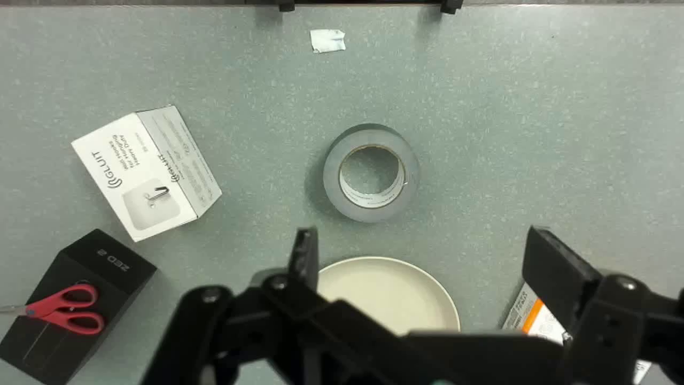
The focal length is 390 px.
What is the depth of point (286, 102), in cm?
49.9
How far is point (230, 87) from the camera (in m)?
0.495
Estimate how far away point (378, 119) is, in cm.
50.2
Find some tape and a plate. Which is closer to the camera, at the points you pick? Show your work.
Tape: pixel (366, 207), depth ≈ 48.8 cm
Plate: pixel (381, 284), depth ≈ 57.2 cm
Depths: 48.8 < 57.2
Answer: tape
